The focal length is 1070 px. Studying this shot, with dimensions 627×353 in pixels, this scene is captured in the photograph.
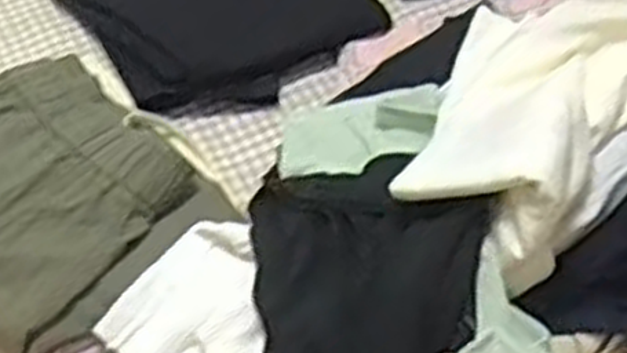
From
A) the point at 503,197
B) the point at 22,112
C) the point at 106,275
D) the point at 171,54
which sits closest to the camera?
the point at 503,197

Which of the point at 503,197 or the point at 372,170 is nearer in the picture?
the point at 503,197

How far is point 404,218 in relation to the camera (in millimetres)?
728

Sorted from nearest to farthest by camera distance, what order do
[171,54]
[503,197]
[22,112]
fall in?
[503,197], [22,112], [171,54]

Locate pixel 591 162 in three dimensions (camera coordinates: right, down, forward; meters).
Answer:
(0.193, -0.011, 0.767)

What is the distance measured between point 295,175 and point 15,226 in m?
0.219

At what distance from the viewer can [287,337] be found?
0.721 meters

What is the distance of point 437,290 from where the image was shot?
0.690m

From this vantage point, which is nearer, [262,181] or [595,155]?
[595,155]

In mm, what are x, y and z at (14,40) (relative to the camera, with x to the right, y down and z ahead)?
(-292, -132, 1021)

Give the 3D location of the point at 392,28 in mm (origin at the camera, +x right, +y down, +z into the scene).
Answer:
(74, -140, 1011)

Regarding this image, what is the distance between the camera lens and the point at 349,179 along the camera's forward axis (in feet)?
2.570

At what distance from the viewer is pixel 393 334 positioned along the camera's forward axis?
0.686 meters

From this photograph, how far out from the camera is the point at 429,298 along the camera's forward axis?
0.689 metres

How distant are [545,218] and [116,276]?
303 millimetres

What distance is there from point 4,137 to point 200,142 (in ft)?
0.556

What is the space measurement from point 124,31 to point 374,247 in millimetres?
395

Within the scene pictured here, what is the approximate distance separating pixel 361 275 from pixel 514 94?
6.22 inches

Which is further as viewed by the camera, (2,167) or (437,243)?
(2,167)

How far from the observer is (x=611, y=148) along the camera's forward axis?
2.526 feet

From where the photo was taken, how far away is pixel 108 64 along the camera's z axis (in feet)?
3.236

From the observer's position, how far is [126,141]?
0.822 metres

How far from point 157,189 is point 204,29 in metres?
0.257
